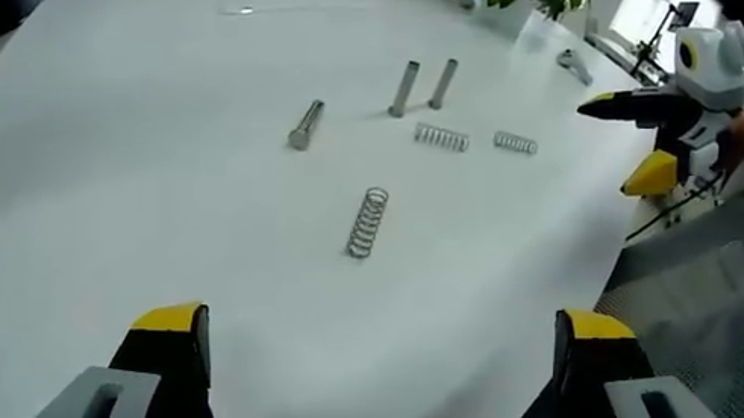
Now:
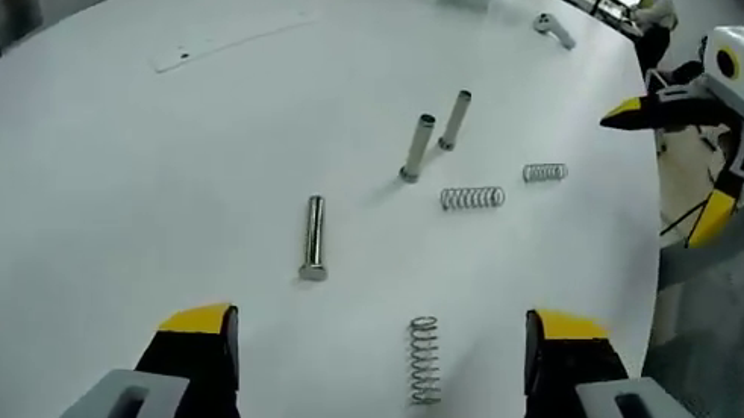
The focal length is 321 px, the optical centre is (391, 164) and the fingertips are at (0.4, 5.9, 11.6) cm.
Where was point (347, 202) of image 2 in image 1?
[340, 114]
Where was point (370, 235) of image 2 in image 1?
[351, 136]
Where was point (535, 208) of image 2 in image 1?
[499, 163]
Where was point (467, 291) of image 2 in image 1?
[417, 191]
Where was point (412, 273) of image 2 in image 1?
[376, 166]
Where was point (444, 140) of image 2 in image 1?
[433, 102]
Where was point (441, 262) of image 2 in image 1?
[401, 168]
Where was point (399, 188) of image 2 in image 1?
[384, 118]
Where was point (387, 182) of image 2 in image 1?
[376, 112]
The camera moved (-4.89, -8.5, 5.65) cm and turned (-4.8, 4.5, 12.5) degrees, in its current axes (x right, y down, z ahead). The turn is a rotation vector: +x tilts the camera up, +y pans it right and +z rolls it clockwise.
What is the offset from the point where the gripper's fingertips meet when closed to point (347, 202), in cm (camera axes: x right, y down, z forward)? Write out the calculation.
Same point in image 1: (340, 114)
Lens distortion: small
With the camera's turn undone = (340, 114) rotated by (4.8, -4.5, -12.5) degrees = (300, 101)
Parallax in y = 101 - 202 = -101 px
Pixels from centre = 101 - 164 = -63 px
Depth = (focal length · move down - pixels from centre · move ahead) / parallax = (321 · (-8.5) - (-63) · 5.65) / (-101) = (-2728.5 - (-355.95)) / (-101) = -2372.55 / (-101) = 23.5 cm
Right of the camera = (x - centre x) · depth / focal length = (347 - 391) · 23.5 / 321 = -3.2 cm
Down from the camera = (y - centre y) · depth / focal length = (202 - 164) · 23.5 / 321 = 2.8 cm
Offset = (right, down, depth) - fingertips = (-3.2, 2.8, 23.5) - (0.4, 5.9, 11.6) = (-3.6, -3.1, 11.9) cm
Is that point where the fingertips would close? no
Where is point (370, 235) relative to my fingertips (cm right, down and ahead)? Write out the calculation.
Same point in image 1: (351, 136)
Lens distortion: small
With the camera's turn undone = (351, 136) rotated by (4.8, -4.5, -12.5) degrees = (317, 121)
Parallax in y = 121 - 235 = -114 px
Pixels from centre = 121 - 164 = -43 px
Depth = (focal length · move down - pixels from centre · move ahead) / parallax = (321 · (-8.5) - (-43) · 5.65) / (-114) = (-2728.5 - (-242.95)) / (-114) = -2485.55 / (-114) = 21.8 cm
Right of the camera = (x - centre x) · depth / focal length = (370 - 391) · 21.8 / 321 = -1.4 cm
Down from the camera = (y - centre y) · depth / focal length = (235 - 164) · 21.8 / 321 = 4.8 cm
Offset = (right, down, depth) - fingertips = (-1.4, 4.8, 21.8) - (0.4, 5.9, 11.6) = (-1.8, -1.1, 10.2) cm
Is that point where the fingertips would close? no
